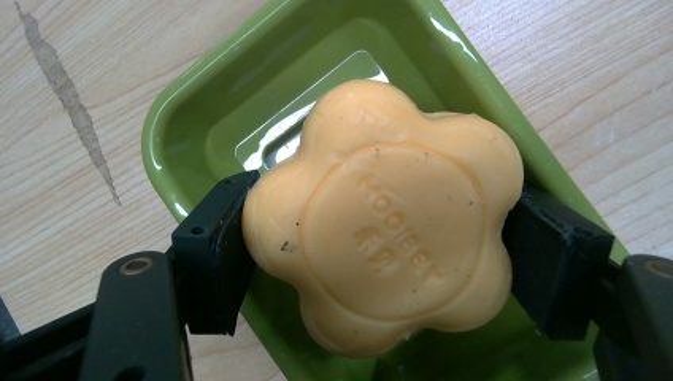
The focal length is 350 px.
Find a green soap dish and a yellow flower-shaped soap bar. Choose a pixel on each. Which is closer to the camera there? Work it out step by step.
Green soap dish: pixel (226, 116), depth ≈ 11.5 cm
Yellow flower-shaped soap bar: pixel (375, 215), depth ≈ 6.2 cm
Compare the depths: 6.2 < 11.5
Answer: yellow flower-shaped soap bar
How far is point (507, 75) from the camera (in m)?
0.12
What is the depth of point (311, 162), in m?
0.07
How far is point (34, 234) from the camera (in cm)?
14.9
